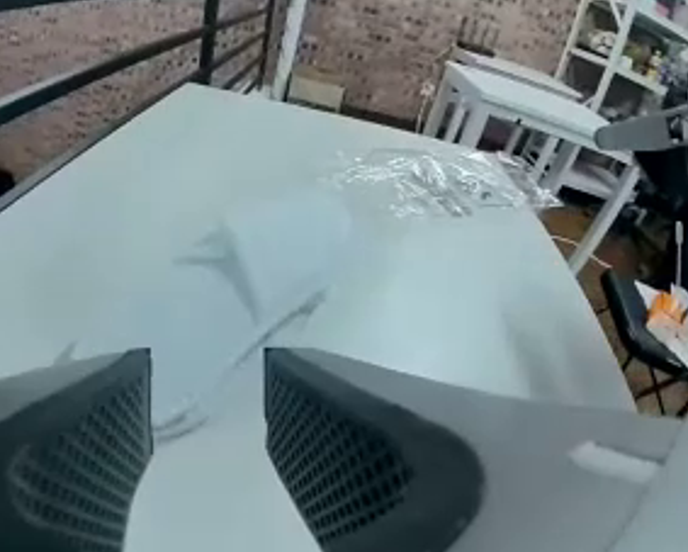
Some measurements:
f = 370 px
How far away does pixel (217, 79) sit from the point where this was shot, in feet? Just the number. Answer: 8.4
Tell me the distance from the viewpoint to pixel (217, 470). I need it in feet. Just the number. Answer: 0.6
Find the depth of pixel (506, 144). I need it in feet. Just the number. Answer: 10.0
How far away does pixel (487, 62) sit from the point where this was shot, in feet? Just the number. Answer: 7.4
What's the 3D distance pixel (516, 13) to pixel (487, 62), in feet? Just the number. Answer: 2.1
